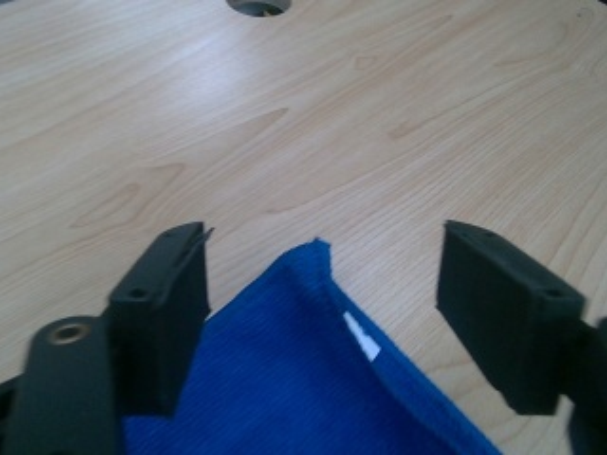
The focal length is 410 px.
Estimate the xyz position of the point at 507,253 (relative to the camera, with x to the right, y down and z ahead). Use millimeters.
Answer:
(42, 5, 86)

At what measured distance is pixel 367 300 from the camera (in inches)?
7.27

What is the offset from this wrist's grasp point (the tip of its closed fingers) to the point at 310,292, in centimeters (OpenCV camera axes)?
(-0.1, 2.0, 5.8)

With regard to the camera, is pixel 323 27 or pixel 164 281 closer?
pixel 164 281

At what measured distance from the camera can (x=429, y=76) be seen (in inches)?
11.01

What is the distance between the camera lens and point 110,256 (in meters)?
0.178

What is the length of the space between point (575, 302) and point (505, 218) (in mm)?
165

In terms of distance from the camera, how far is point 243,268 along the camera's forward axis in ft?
0.605

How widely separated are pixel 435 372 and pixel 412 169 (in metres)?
0.110

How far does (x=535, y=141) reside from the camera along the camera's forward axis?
0.258 meters

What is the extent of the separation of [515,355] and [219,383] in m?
0.109

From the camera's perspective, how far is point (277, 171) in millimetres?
217

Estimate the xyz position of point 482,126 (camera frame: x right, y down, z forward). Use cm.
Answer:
(11.0, -6.3, 25.9)

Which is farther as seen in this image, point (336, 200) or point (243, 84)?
point (243, 84)

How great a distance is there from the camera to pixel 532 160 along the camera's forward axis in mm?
249

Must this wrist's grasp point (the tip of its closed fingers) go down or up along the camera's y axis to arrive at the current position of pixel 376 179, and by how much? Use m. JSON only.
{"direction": "up", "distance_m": 0.033}

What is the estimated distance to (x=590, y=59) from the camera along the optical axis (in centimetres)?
31.7

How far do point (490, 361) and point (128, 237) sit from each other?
156 millimetres

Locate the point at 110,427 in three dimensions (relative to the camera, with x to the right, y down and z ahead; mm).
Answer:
(-22, 23, 46)

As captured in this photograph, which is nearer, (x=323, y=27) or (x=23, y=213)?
(x=23, y=213)

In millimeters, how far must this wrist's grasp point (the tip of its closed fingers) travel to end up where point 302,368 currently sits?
66

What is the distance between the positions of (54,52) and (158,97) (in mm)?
77

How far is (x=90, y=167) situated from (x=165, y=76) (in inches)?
3.10

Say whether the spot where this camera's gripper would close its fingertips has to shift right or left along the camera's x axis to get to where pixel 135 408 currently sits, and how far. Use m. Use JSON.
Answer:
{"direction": "left", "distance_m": 0.031}

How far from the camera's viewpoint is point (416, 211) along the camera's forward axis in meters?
0.216

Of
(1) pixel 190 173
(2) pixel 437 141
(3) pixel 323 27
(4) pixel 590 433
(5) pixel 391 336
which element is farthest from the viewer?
(3) pixel 323 27

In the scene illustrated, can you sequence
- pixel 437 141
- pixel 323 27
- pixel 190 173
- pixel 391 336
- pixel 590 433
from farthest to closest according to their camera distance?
1. pixel 323 27
2. pixel 437 141
3. pixel 190 173
4. pixel 391 336
5. pixel 590 433
